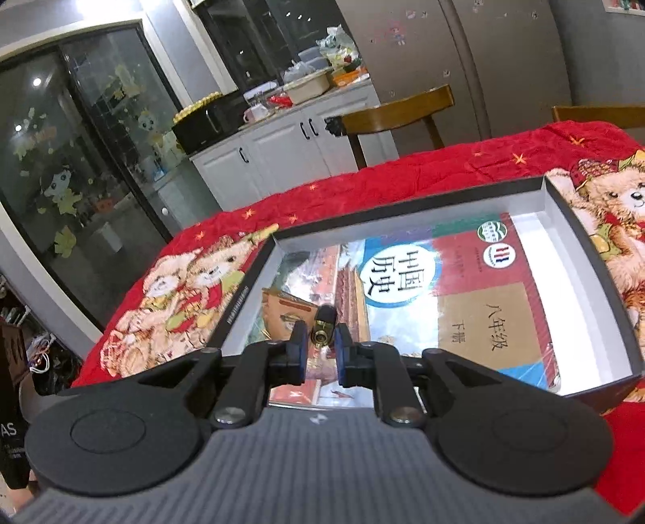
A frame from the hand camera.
So how far away from us is the surface at (306, 63) in this picture? In inches, please. Answer: 62 inches
Say whether the surface at (327, 282) sits closer to the lens than the surface at (495, 381) does. Reply YES or NO. Answer: NO
So how far away from us is the surface at (406, 80) in this picture? In inches, please. Answer: 42 inches
Which one is more in the foreground, the surface at (444, 53) or the surface at (404, 349)? Answer: The surface at (404, 349)
Can you measure the surface at (444, 53) to the surface at (406, 80)? In inches, please. Answer: 8 inches
Can you tell how far the surface at (311, 315) is from the camera? In inches, please. Answer: 10 inches
Straight-line distance, the surface at (306, 63) to the surface at (311, 315)? In inches, please. Answer: 72 inches
